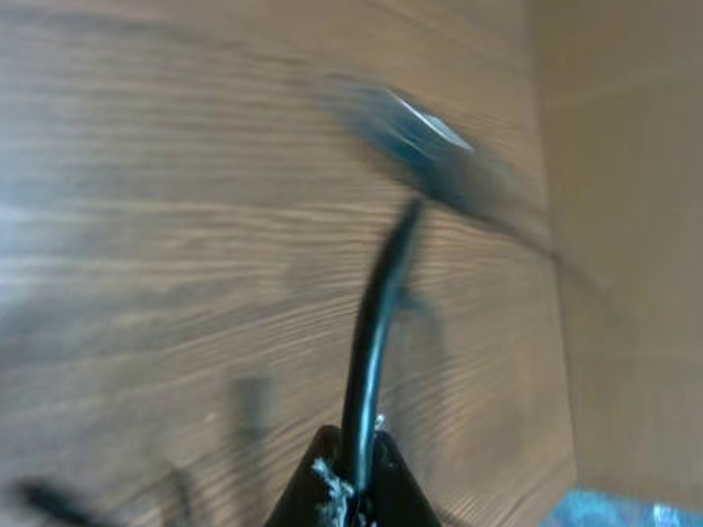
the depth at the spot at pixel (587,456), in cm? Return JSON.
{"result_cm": 78.0}

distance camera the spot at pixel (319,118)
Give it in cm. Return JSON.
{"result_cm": 43.9}

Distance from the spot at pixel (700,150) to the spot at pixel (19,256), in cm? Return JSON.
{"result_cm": 74.7}

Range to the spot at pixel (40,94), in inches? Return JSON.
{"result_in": 11.1}

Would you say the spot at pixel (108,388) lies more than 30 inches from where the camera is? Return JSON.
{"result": false}

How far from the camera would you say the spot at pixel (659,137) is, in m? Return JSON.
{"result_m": 0.686}

